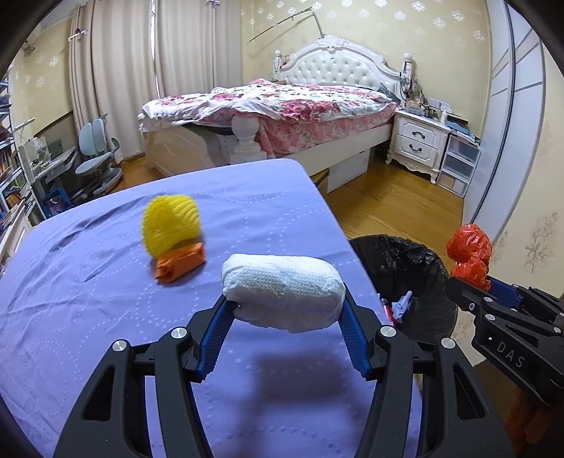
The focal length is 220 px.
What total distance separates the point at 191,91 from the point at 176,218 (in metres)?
3.08

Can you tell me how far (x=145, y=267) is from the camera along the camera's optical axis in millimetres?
206

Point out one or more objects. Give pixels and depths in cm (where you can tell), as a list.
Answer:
- purple quilted tablecloth (88, 317)
- rolled white paper-towel wad (284, 291): 9.2 cm
- yellow foam fruit net (171, 226)

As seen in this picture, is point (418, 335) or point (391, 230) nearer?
point (418, 335)

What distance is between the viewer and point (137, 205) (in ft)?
0.98

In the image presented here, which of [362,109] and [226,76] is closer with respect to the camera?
[362,109]

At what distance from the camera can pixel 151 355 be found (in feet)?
0.20

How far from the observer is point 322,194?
1.25 meters

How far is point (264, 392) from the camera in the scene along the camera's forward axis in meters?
0.12

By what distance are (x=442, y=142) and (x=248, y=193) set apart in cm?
188.6

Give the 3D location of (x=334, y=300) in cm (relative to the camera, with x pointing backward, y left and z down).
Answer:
(-9.3, -2.3, 2.9)

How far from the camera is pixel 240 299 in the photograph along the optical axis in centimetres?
9.4

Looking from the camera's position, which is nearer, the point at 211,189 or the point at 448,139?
the point at 211,189

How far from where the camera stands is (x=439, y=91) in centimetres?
133.6

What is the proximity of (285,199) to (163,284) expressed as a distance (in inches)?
7.21

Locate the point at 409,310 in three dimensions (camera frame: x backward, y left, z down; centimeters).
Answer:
(-36.8, -25.6, 14.9)

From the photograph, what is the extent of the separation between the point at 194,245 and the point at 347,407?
0.20 meters

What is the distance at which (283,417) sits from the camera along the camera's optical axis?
0.10 meters
